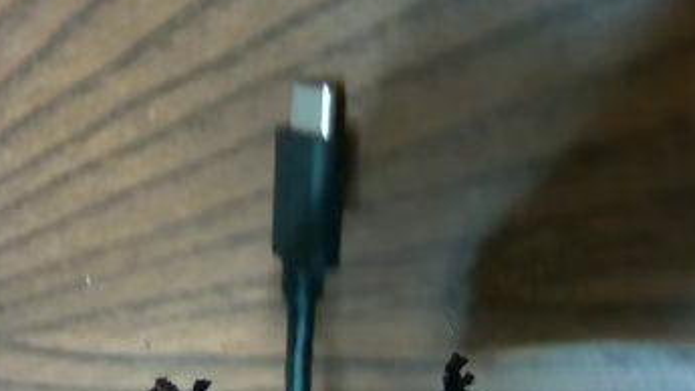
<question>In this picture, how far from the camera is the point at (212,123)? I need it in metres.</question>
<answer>About 0.111 metres</answer>
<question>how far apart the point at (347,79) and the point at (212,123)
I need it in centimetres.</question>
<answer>About 2.8 centimetres</answer>
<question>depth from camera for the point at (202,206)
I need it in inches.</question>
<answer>About 4.8 inches</answer>
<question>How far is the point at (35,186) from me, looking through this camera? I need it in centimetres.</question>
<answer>About 14.0 centimetres</answer>
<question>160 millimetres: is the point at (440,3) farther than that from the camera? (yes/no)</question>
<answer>No</answer>
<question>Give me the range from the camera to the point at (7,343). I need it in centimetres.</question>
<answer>About 17.6 centimetres</answer>
